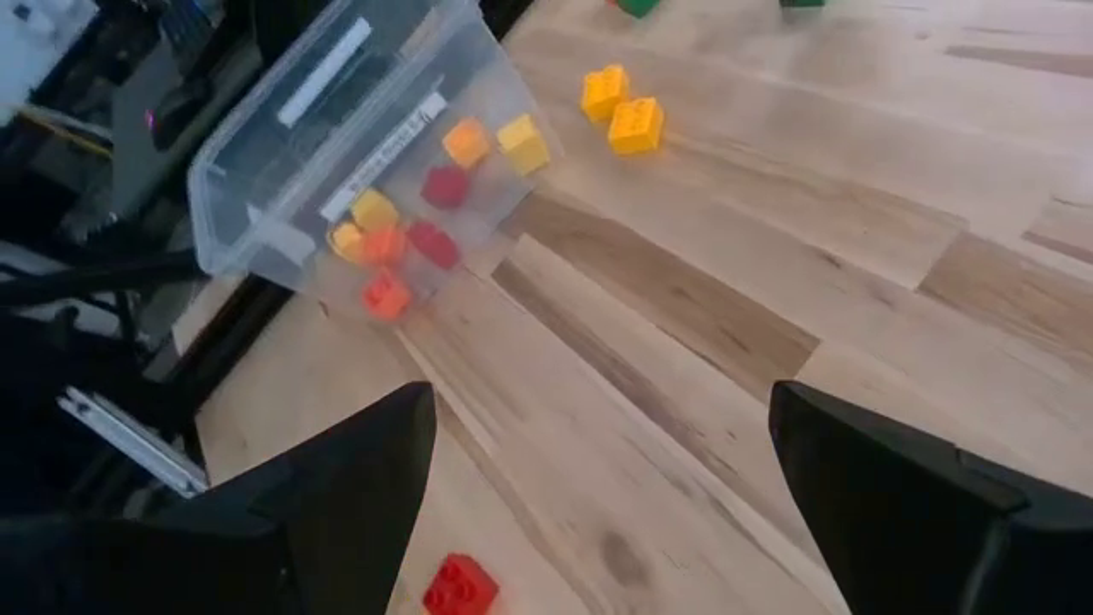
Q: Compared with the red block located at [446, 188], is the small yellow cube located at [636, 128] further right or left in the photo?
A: right
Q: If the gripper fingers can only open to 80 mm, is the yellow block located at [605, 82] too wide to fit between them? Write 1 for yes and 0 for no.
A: 0
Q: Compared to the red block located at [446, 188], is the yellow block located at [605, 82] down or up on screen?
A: up
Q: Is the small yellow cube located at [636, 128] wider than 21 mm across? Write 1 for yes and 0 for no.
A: 1
